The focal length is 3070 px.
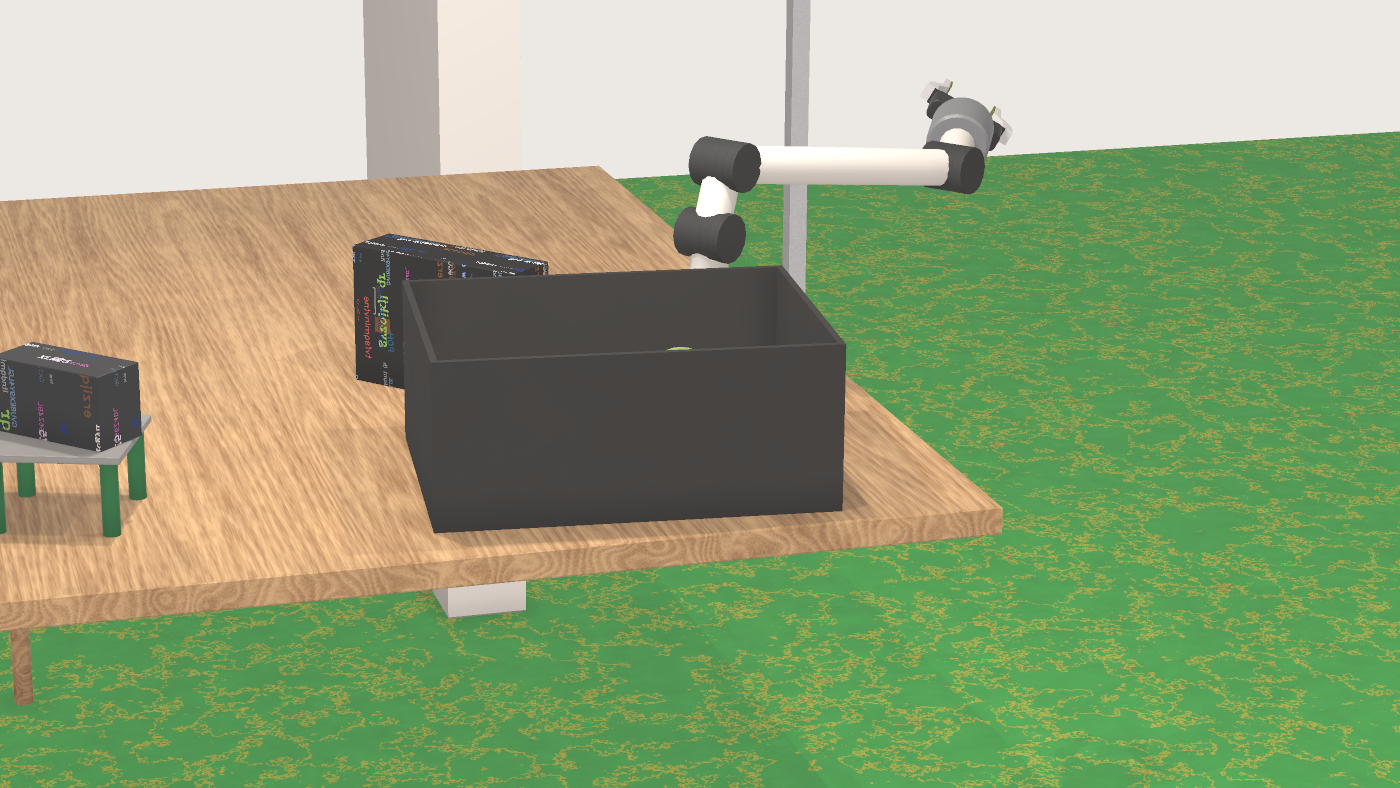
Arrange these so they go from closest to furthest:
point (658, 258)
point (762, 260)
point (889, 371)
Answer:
point (658, 258) < point (889, 371) < point (762, 260)

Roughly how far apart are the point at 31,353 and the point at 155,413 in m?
0.347

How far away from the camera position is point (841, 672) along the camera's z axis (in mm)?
4696

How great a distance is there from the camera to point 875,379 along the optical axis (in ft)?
20.233

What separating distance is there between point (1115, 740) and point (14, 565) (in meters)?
2.066

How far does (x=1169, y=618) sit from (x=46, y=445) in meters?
2.451

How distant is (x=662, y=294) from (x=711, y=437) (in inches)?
11.81

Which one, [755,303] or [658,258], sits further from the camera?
[658,258]

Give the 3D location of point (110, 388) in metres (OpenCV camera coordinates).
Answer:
(-0.556, -0.005, 2.894)

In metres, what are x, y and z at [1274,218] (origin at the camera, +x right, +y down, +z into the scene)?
(1.400, -0.428, 7.480)

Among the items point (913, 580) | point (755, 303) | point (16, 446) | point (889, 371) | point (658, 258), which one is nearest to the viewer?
point (16, 446)

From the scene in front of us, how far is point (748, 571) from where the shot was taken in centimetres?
511.3

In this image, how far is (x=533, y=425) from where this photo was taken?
2.917m

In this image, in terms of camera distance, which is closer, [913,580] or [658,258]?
[658,258]

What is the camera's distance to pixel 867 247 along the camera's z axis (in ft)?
23.555

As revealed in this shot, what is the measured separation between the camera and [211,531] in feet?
9.616

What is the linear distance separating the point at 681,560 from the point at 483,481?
203mm

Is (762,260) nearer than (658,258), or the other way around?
(658,258)

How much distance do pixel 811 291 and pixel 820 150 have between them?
348.5 cm

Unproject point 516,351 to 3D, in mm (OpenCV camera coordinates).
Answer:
(-191, -44, 3200)

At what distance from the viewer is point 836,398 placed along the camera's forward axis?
9.727 ft

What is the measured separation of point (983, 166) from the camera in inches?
135.91

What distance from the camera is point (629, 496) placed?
2956 millimetres
